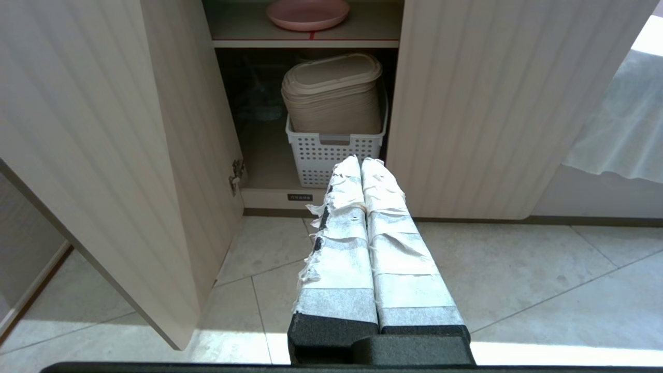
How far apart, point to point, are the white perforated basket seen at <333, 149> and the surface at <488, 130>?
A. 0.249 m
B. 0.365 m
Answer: B
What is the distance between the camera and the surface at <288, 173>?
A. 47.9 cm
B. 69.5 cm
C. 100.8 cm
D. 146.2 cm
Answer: C
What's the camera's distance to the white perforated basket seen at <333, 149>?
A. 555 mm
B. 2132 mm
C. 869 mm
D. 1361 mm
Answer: C
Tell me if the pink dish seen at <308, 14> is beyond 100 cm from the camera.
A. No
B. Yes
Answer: A
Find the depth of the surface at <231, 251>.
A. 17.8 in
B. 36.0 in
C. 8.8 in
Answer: B
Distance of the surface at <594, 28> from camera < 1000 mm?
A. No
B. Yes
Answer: B
